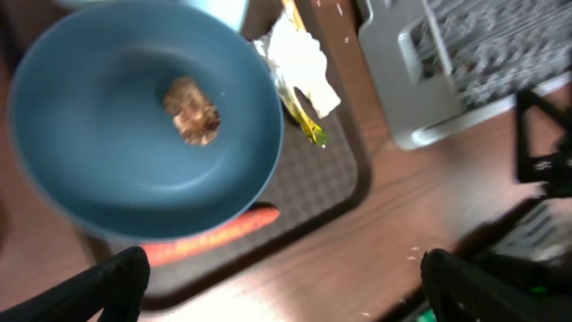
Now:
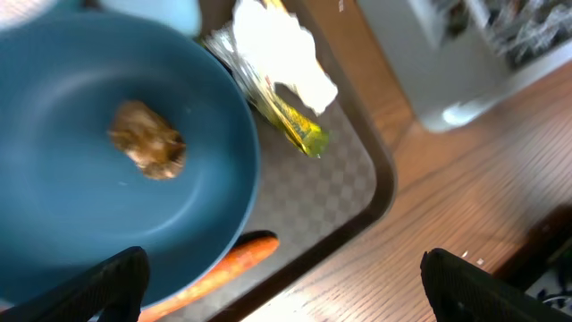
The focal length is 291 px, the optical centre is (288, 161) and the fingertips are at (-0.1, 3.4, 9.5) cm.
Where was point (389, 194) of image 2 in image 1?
[367, 190]
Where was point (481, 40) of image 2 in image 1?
[446, 84]
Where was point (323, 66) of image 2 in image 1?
[330, 82]
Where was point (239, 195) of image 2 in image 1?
[260, 166]
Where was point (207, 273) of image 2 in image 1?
[225, 225]
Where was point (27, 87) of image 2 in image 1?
[108, 47]
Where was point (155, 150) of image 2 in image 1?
[195, 119]
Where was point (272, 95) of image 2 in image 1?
[293, 94]
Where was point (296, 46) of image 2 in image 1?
[313, 63]
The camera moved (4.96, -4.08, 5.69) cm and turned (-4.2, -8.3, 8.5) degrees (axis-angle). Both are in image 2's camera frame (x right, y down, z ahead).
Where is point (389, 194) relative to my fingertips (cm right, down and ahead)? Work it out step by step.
Same point in image 1: (367, 190)
Lens distortion: small
Corrected for the turn = (367, 190) rotated by (4.2, 8.3, -8.5) degrees = (416, 154)
Disparity in y = 154 - 194 = -40 px
Pixels from centre = 154 - 161 = -7 px
Depth = (focal length * move down - pixels from centre * move ahead) / disparity = (291 * (-4.08) - (-7) * 5.69) / (-40) = (-1187.28 - (-39.83)) / (-40) = -1147.45 / (-40) = 28.7 cm
Right of the camera = (x - centre x) * depth / focal length = (389 - 288) * 28.7 / 291 = 10.0 cm
Down from the camera = (y - centre y) * depth / focal length = (194 - 161) * 28.7 / 291 = 3.3 cm
Offset = (right, down, depth) - fingertips = (10.0, 3.3, 28.7) - (-0.1, 3.4, 9.5) = (10.1, -0.1, 19.2) cm
Between the fingers? no
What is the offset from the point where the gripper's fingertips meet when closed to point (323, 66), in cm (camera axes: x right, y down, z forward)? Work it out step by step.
Same point in image 1: (330, 82)
Lens distortion: small
Corrected for the turn = (330, 82) rotated by (4.2, 8.3, -8.5) degrees = (361, 47)
Disparity in x = 361 - 323 = 38 px
Pixels from centre = 361 - 288 = 73 px
Depth = (focal length * move right - pixels from centre * move ahead) / disparity = (291 * 4.96 - 73 * 5.69) / 38 = (1443.36 - 415.37) / 38 = 1027.99 / 38 = 27.1 cm
Right of the camera = (x - centre x) * depth / focal length = (323 - 288) * 27.1 / 291 = 3.3 cm
Down from the camera = (y - centre y) * depth / focal length = (66 - 161) * 27.1 / 291 = -8.8 cm
Offset = (right, down, depth) - fingertips = (3.3, -8.8, 27.1) - (-0.1, 3.4, 9.5) = (3.4, -12.2, 17.6) cm
Between the fingers? no
